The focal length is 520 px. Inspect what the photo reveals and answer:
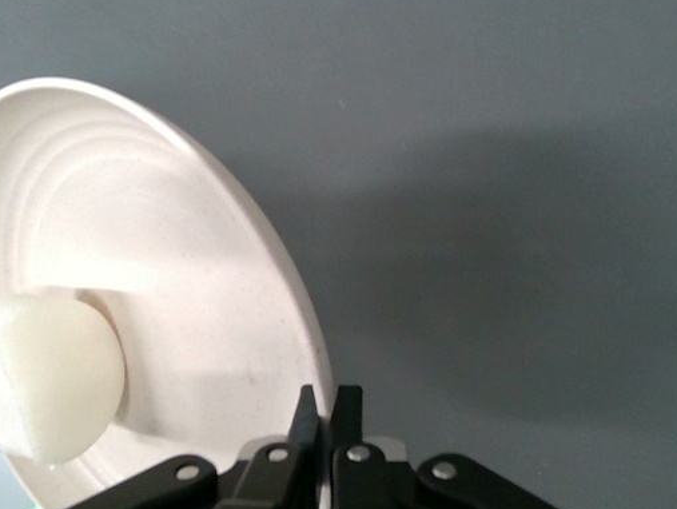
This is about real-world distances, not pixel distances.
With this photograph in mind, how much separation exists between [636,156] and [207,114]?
302 mm

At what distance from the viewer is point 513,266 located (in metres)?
0.35

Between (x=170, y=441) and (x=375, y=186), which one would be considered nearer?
(x=170, y=441)

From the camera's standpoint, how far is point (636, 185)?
0.998 feet

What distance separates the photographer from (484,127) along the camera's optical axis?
32.6 cm

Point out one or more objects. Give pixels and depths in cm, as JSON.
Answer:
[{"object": "plate", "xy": [190, 278], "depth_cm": 17.9}, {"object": "bun", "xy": [43, 374], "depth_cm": 18.6}]

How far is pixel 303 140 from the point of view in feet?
1.24

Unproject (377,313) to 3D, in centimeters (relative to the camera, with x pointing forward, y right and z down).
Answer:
(41.1, 3.1, 4.6)

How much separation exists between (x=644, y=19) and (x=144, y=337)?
11.70 inches

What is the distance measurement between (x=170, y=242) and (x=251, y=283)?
1.32 inches

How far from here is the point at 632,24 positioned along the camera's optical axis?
0.899 ft

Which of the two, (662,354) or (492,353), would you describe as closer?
(662,354)

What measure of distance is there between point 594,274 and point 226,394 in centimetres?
25.9

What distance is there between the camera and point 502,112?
1.044 ft

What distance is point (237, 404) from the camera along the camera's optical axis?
7.30 inches

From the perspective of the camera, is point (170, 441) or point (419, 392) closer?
point (170, 441)

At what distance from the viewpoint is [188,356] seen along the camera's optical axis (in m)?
0.19

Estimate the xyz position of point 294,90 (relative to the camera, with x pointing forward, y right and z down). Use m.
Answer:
(0.366, -0.031, -0.117)
